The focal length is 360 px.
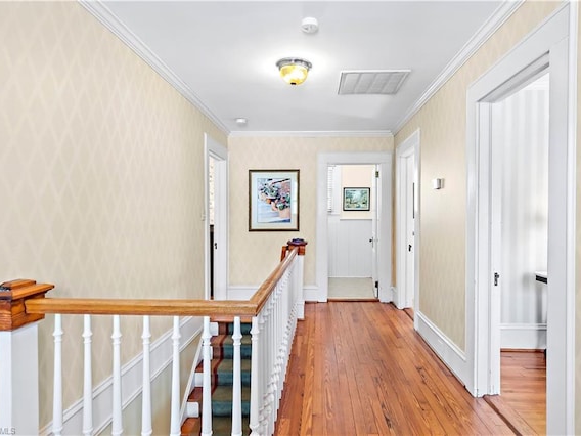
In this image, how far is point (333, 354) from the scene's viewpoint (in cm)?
337

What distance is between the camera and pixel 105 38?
2.20 metres

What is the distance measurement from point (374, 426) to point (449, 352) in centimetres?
113

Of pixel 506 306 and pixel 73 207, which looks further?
pixel 506 306

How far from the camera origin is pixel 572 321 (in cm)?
156

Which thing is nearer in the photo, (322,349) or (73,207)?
(73,207)

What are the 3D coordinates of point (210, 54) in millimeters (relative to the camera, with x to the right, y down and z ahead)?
(-609, -1241, 2726)

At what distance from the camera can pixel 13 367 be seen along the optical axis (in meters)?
1.47

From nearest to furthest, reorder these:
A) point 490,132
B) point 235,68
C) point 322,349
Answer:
point 490,132, point 235,68, point 322,349

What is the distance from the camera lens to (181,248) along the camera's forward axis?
3.48m

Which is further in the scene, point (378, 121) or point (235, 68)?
point (378, 121)

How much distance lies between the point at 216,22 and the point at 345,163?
339 cm

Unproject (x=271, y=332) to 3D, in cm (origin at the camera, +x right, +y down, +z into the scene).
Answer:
(-11, 66, 207)

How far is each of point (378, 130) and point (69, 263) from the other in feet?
14.5

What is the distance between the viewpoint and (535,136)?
3.42 metres

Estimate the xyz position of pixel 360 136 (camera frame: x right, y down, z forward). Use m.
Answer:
(1.06, -1.23, 5.35)

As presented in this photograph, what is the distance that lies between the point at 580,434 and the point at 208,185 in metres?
3.78

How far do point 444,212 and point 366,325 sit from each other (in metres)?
1.76

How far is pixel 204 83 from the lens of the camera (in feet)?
11.0

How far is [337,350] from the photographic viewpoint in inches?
137

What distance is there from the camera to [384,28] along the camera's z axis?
2305 millimetres

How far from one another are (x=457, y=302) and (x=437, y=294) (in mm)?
511

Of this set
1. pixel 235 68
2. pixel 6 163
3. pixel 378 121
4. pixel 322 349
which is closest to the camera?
pixel 6 163
